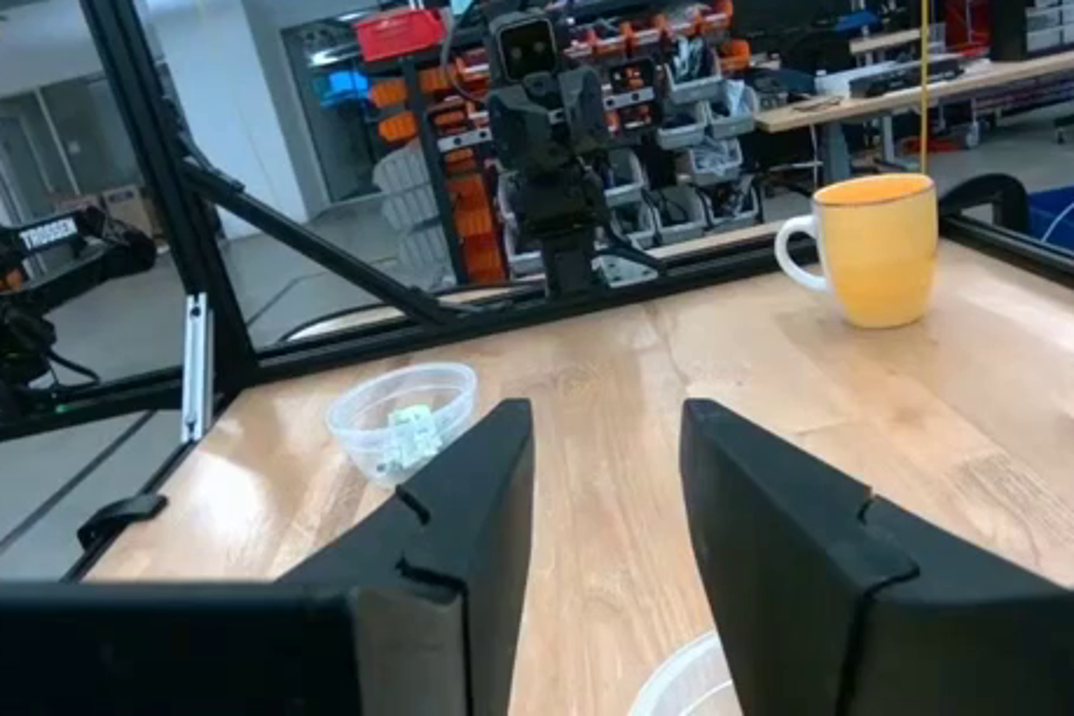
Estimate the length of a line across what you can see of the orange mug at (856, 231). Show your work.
Physical span ≈ 11.0 cm
Edges: (856, 181), (856, 324)
Span in pixels = 324 - 181 = 143 px
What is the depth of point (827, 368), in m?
0.527
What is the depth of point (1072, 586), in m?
0.300
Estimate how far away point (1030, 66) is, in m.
2.110
